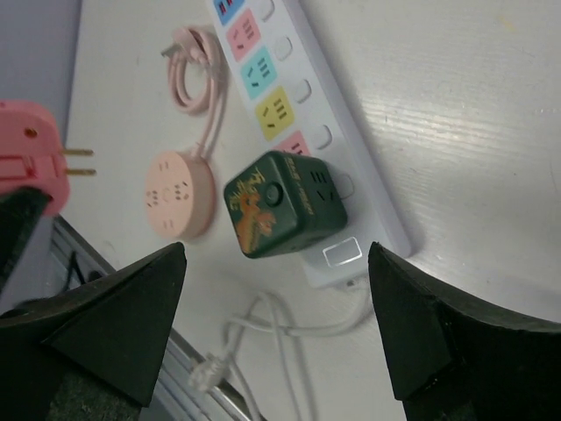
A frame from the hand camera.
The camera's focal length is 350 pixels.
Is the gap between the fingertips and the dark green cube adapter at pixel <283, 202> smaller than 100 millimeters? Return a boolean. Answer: True
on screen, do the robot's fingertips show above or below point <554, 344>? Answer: Above.
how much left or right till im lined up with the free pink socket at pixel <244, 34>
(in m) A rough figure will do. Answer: 0.03 meters to the left.
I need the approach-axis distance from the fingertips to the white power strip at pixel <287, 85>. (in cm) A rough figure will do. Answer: 17 centimeters.
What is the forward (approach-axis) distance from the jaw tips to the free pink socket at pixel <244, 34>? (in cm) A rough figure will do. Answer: 23 centimeters.
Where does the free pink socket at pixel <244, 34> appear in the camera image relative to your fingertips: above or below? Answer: Above.
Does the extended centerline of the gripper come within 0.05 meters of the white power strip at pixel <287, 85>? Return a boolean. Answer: True
